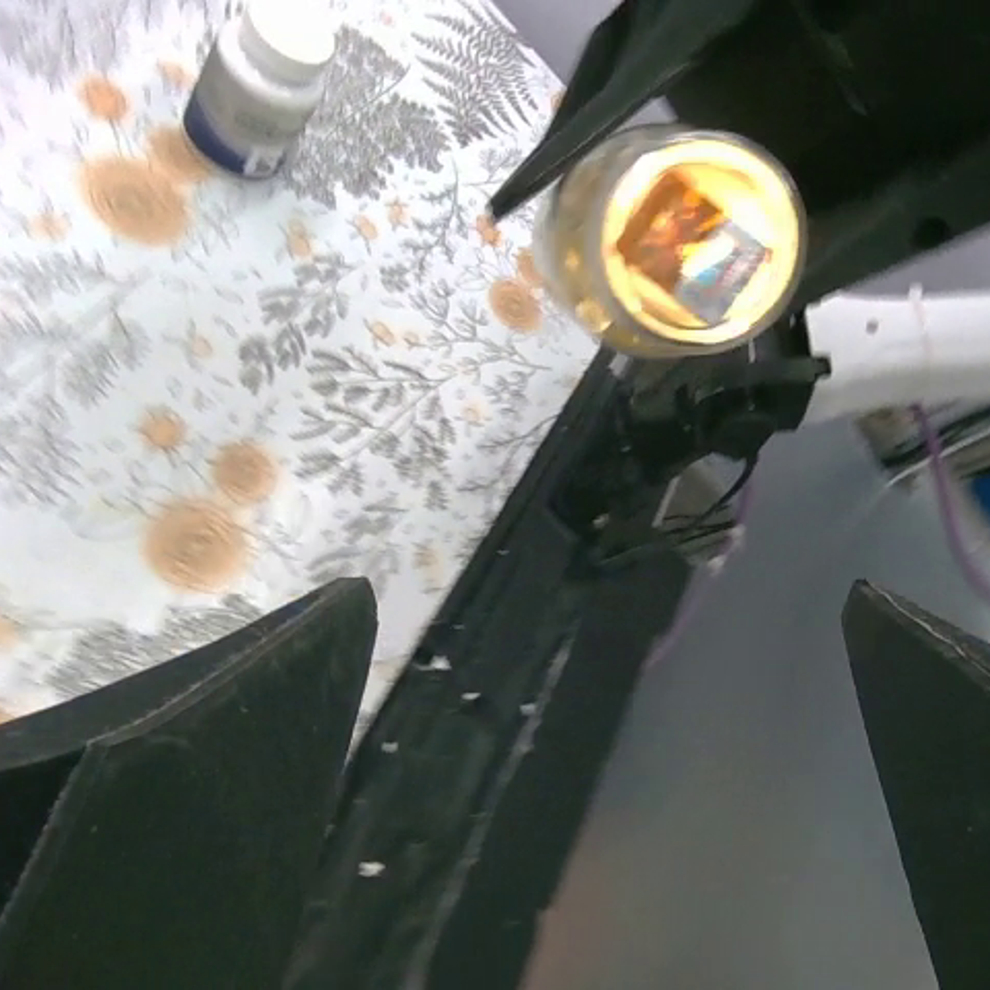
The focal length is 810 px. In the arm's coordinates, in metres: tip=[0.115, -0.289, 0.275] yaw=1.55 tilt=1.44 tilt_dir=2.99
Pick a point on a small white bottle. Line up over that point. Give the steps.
Small white bottle: at (262, 95)
Where the gripper would land: (182, 782)
Offset right in the image ≈ -0.060 m, ignoring height (the point only appears right of the landing spot because of the viewpoint)
Offset up in the image ≈ 0.288 m
Image right, in the arm's axes = (cos(yaw), sin(yaw)) = (cos(1.55), sin(1.55)) = (0.021, 1.000)
Image up, in the arm's axes = (-sin(yaw), cos(yaw)) = (-1.000, 0.021)
Move = offset right * image right + offset up * image up = -0.060 * (0.021, 1.000) + 0.288 * (-1.000, 0.021) = (-0.289, -0.054) m
New position = tip + move = (0.115, -0.289) + (-0.289, -0.054) = (-0.174, -0.343) m
Distance to move = sqrt((-0.289)^2 + (-0.054)^2) = 0.294 m
Lined up before moving (within 0.02 m)? 0.294 >= 0.02, so no
